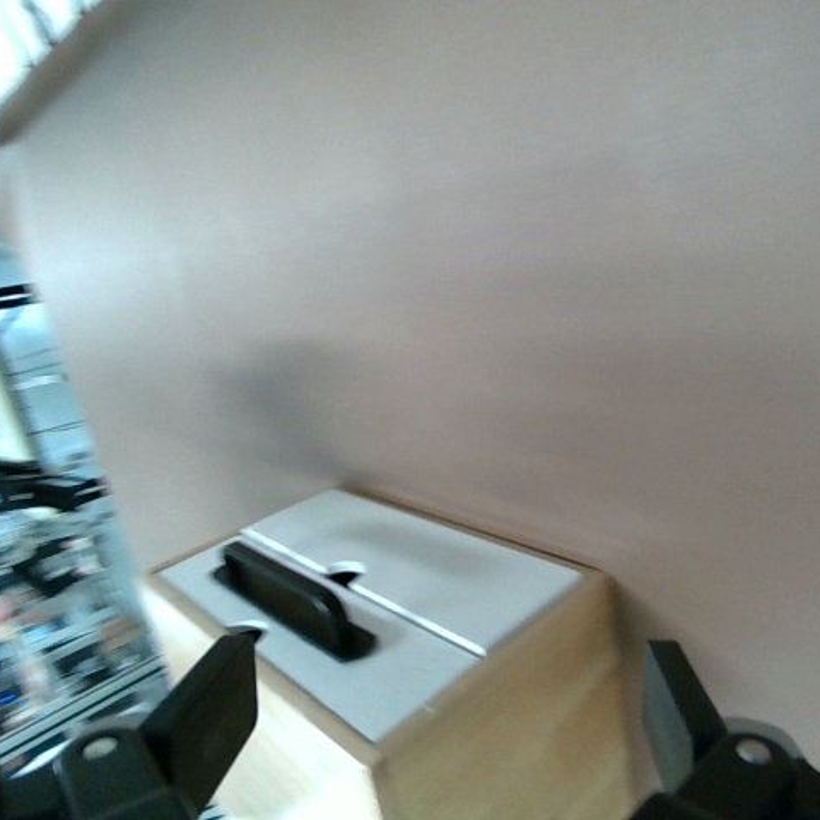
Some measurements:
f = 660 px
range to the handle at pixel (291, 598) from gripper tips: 12.2 in
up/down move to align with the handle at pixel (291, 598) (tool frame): 3.7 in down
